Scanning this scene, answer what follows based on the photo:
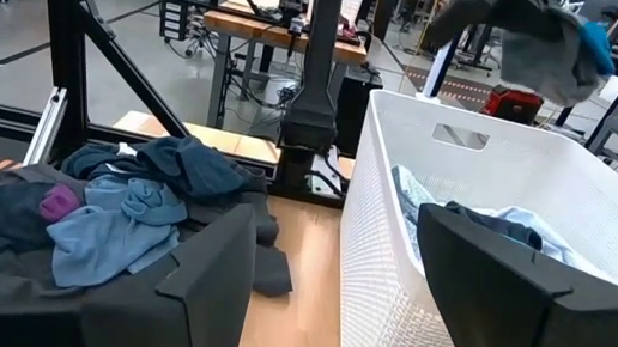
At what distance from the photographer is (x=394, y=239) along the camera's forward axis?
288 mm

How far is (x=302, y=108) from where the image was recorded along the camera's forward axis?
1.909 feet

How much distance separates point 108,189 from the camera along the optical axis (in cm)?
43.9

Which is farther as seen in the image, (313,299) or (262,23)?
(262,23)

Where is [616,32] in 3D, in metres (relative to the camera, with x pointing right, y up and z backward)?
(2.732, 1.254, -3.439)

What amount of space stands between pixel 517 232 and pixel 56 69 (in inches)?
24.66

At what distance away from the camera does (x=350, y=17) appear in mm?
2143

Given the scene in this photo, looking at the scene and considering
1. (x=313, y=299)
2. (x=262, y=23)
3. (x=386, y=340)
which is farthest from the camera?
(x=262, y=23)

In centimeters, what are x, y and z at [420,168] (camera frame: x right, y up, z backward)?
(16.5, 0.9, -57.6)

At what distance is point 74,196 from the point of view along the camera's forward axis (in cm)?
42.5

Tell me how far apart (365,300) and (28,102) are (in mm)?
2479

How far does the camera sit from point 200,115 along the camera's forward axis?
2.51 meters

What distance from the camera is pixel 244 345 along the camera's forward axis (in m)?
0.41

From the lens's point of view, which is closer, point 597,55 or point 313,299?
point 597,55

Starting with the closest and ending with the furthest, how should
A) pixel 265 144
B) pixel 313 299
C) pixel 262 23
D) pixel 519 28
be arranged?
pixel 519 28 < pixel 313 299 < pixel 265 144 < pixel 262 23

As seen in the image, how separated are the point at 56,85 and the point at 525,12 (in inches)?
24.05

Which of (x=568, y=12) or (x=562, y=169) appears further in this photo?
(x=562, y=169)

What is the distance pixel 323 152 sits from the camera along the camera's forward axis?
0.63m

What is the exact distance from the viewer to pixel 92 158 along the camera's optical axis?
490mm

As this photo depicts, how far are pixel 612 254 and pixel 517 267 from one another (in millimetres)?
496

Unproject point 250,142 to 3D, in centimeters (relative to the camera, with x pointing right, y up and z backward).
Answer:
(-11.6, 6.2, -76.9)

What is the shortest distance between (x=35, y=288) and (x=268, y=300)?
0.795 feet

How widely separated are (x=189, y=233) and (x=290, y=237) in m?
0.16
